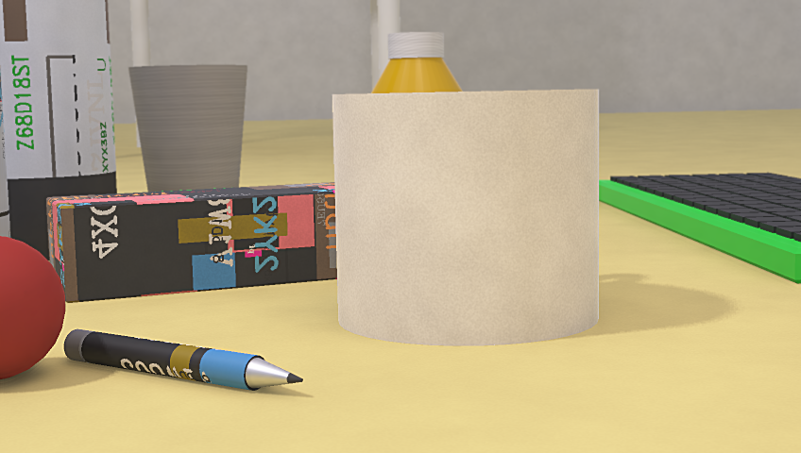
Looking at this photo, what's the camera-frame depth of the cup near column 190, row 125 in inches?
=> 25.0 inches
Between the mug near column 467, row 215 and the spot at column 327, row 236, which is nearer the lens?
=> the mug near column 467, row 215
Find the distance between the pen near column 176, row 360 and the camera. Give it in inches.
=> 12.1 inches
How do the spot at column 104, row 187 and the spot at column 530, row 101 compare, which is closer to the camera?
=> the spot at column 530, row 101
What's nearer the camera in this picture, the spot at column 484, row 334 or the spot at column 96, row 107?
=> the spot at column 484, row 334
